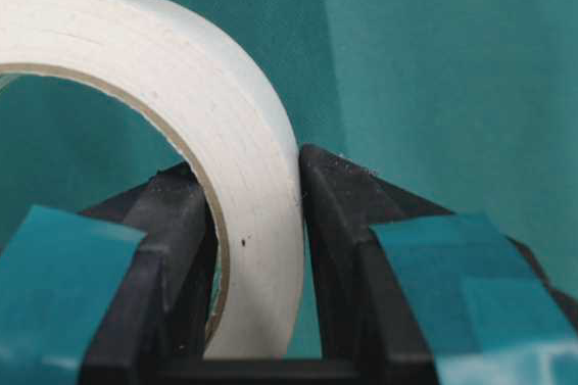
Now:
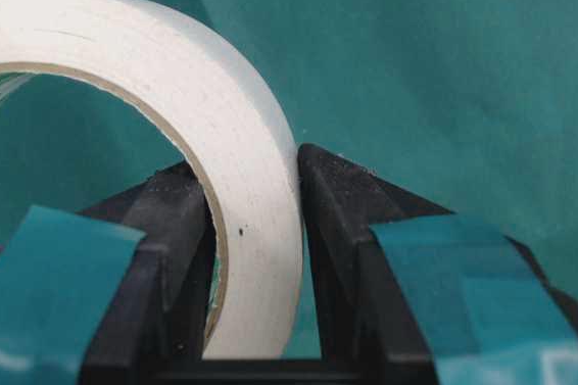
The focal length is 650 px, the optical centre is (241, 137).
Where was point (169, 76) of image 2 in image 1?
moved
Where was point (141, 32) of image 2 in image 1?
moved
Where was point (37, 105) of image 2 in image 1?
hidden
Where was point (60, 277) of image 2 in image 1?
on the gripper
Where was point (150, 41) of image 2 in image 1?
moved
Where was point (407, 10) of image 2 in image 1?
out of view
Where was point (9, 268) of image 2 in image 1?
on the gripper
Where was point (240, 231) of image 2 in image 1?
moved
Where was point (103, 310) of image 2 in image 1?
on the gripper
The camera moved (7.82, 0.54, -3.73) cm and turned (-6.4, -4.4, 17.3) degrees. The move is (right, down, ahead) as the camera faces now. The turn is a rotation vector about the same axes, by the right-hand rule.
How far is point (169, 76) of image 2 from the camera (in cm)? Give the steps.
Same point in image 1: it moved, so can't triangulate
Estimated depth ≈ 11.7 cm
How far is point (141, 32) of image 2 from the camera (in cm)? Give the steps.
Same point in image 1: it moved, so can't triangulate
Estimated depth ≈ 11.5 cm
